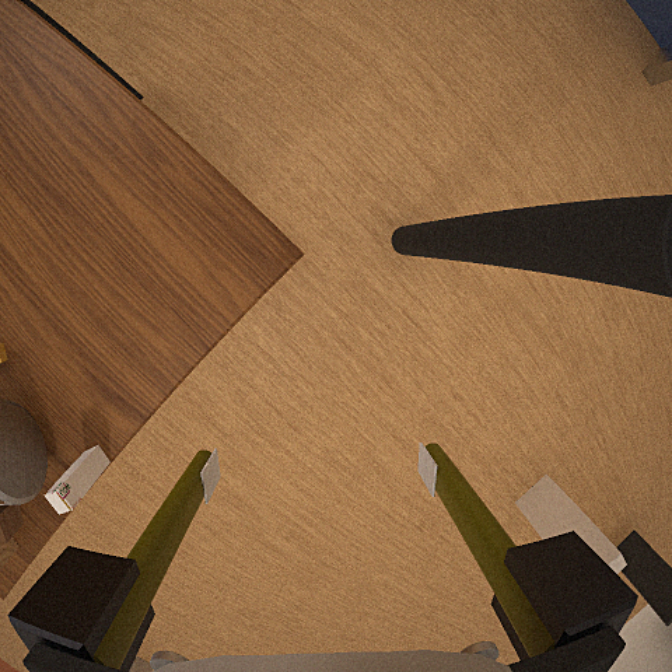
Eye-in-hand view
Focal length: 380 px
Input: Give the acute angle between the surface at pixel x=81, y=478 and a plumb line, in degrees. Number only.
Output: 0
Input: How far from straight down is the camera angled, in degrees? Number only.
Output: 15
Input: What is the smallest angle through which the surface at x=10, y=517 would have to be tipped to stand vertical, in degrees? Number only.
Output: 0
